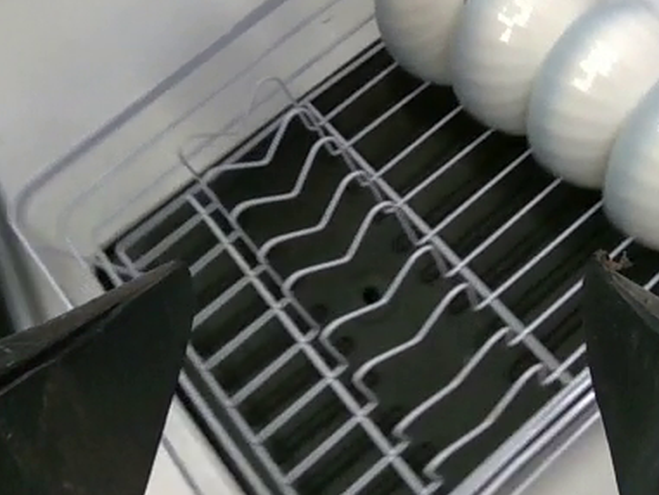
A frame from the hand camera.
Q1. If you measured from the camera, would pixel (89, 210) or pixel (594, 357) be closer? Answer in JSON.
A1. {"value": "pixel (594, 357)"}

Q2. Measure pixel (557, 412) to pixel (594, 357), straight line. Give it in centimetres. No need to be exact. Answer in JSON.
A2. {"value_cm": 30}

Q3. distance pixel (542, 90) and pixel (230, 70)
Give it in centimetres. No need to be exact. Answer in JSON.
A3. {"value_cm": 30}

Q4. How much distance separates the camera from pixel (542, 90)? Give it in centimetres. No need to be exact. Answer in JSON.
A4. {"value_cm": 37}

Q5. Can you tell how much farther the camera is from pixel (185, 56) than from pixel (73, 447)? Give it in centimetres. No need to be exact. Answer in JSON.
A5. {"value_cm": 49}

Q6. What is the distance between the camera and pixel (557, 412)? Give it in centimetres. No need to be exact. Answer in JSON.
A6. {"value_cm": 41}

Q7. Estimate, in the real 3D scene, the distance from pixel (185, 56) to pixel (73, 447). Give it in centimetres. No need to be exact. Answer in JSON.
A7. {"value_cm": 54}

